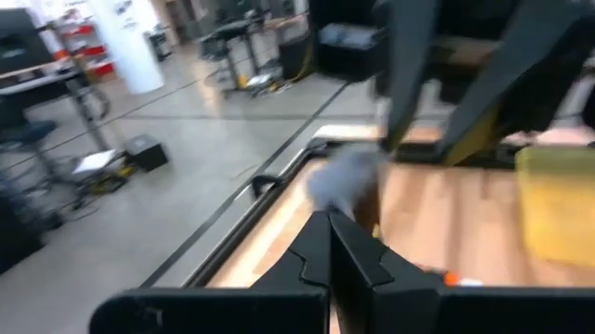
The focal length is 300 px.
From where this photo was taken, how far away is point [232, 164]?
Looks like 2.72 m.
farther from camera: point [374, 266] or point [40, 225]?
I'd go with point [40, 225].
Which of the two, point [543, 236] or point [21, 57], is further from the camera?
Point [21, 57], I'd say.
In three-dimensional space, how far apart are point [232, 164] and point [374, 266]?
Around 2.73 m.
